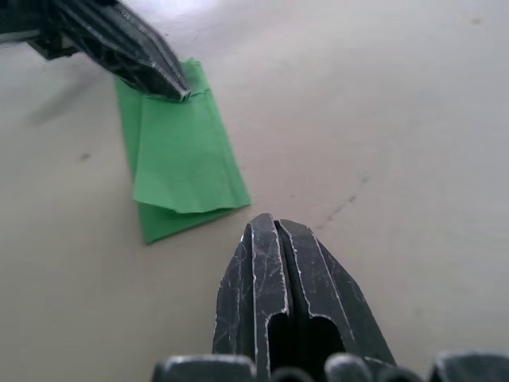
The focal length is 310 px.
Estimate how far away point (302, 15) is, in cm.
20.6
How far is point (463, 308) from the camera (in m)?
0.092
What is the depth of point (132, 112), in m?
0.157
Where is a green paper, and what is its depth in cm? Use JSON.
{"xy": [188, 179], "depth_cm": 12.7}
